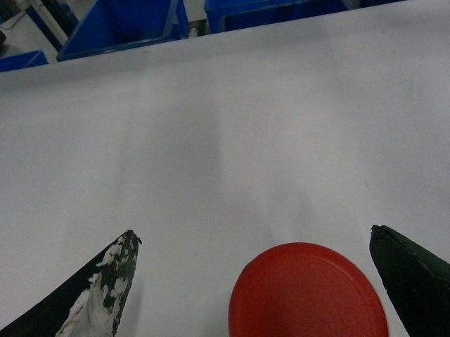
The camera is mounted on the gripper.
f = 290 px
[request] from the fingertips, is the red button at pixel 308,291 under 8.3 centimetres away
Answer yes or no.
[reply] Yes.
